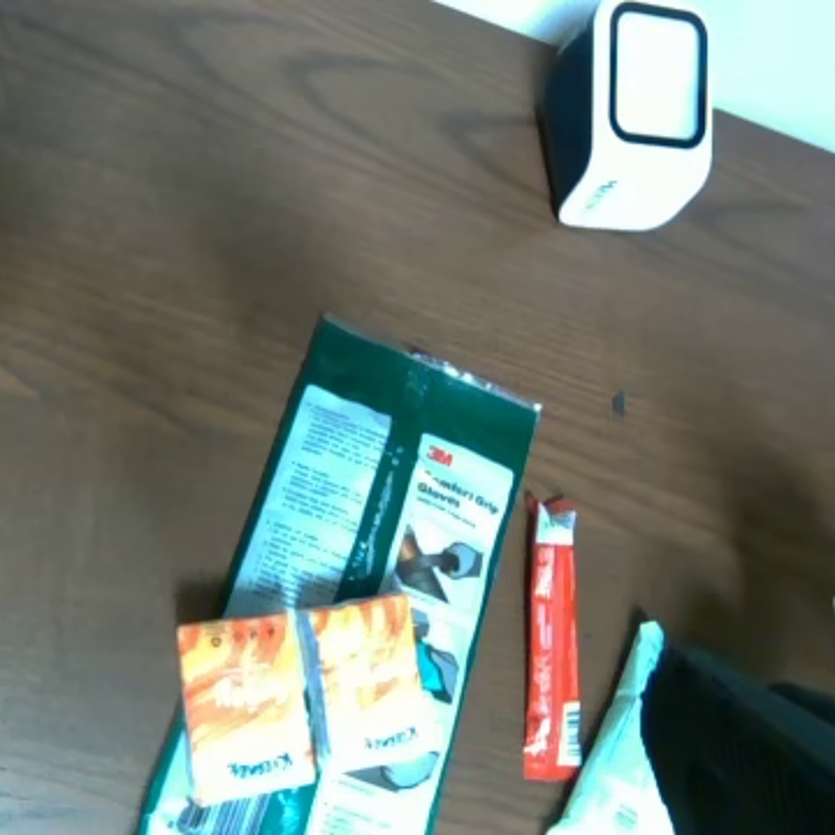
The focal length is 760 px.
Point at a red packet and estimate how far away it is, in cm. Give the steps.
Location: (553, 699)
Opposite edges: (553, 499), (553, 780)
Span in pixels = 780 - 499 = 281 px
Physical span: about 14.9 cm
Depth = focal length * physical span / span in pixels = 760 * 14.9 / 281 = 40.3 cm
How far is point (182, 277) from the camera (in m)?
0.424
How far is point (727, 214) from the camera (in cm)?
54.8
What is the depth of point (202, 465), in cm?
39.6
